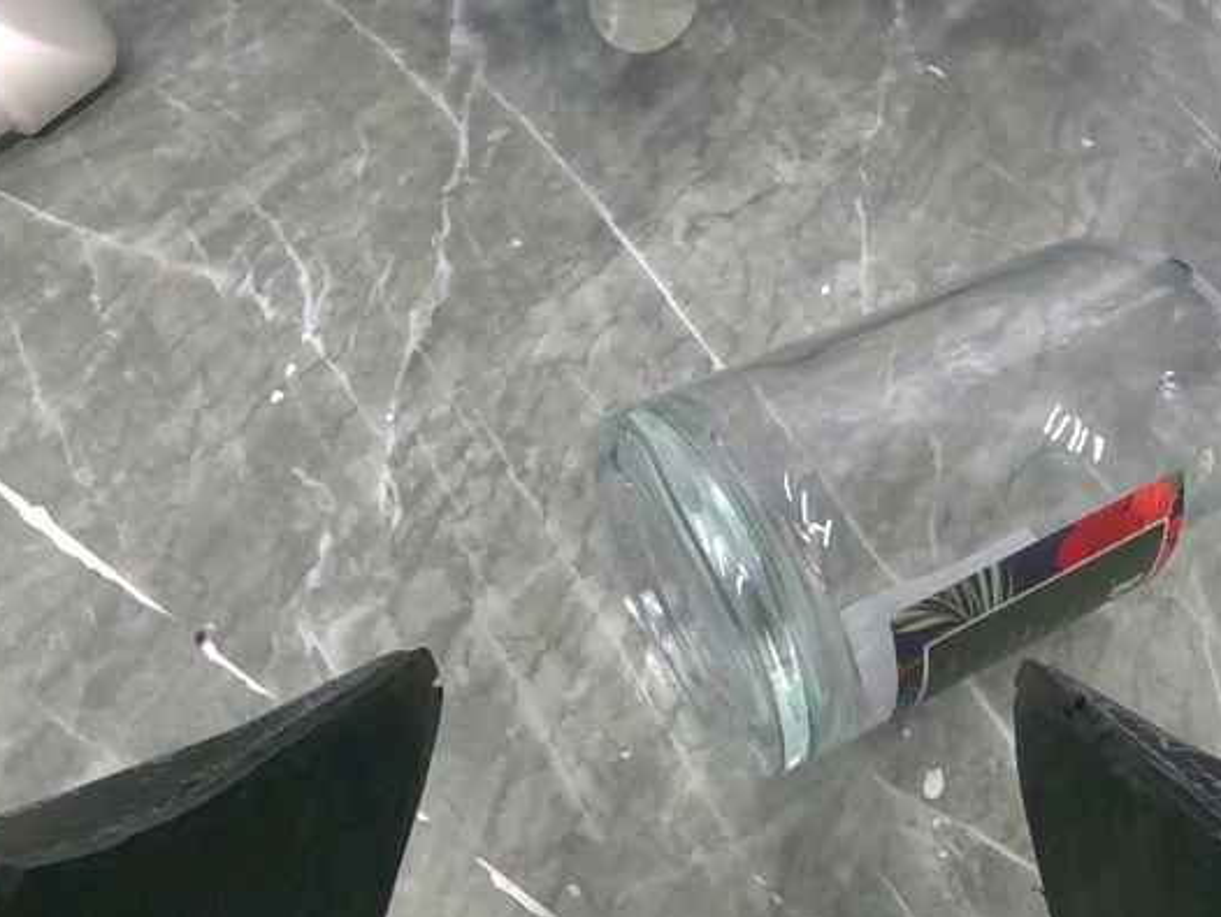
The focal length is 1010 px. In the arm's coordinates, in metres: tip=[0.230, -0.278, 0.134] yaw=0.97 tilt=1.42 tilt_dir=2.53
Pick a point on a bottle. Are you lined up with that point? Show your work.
Bottle: at (899, 493)
Going straight down, the gripper lands at: (706, 873)
Offset right in the image ≈ 0.036 m
Offset up in the image ≈ 0.059 m
Image right, in the arm's axes = (cos(yaw), sin(yaw)) = (cos(0.97), sin(0.97)) = (0.565, 0.825)
Image up, in the arm's axes = (-sin(yaw), cos(yaw)) = (-0.825, 0.565)
Move = offset right × image right + offset up × image up = 0.036 × (0.565, 0.825) + 0.059 × (-0.825, 0.565) = (-0.028, 0.063) m
Target = tip + move = (0.230, -0.278) + (-0.028, 0.063) = (0.202, -0.215) m
Length of the move = √((-0.028)² + 0.063²) = 0.069 m
Lined up (within 0.02 m)? 0.069 ≥ 0.02, so no
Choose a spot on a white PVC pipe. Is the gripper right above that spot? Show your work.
White PVC pipe: at (31, 52)
Going straight down, the gripper lands at: (706, 873)
Offset right in the image ≈ -0.235 m
Offset up in the image ≈ 0.250 m
Image right, in the arm's axes = (cos(yaw), sin(yaw)) = (cos(0.97), sin(0.97)) = (0.565, 0.825)
Image up, in the arm's axes = (-sin(yaw), cos(yaw)) = (-0.825, 0.565)
Move = offset right × image right + offset up × image up = -0.235 × (0.565, 0.825) + 0.250 × (-0.825, 0.565) = (-0.339, -0.053) m
Target = tip + move = (0.230, -0.278) + (-0.339, -0.053) = (-0.109, -0.331) m
Length of the move = √((-0.339)² + (-0.053)²) = 0.343 m
Lined up (within 0.02 m)? 0.343 ≥ 0.02, so no
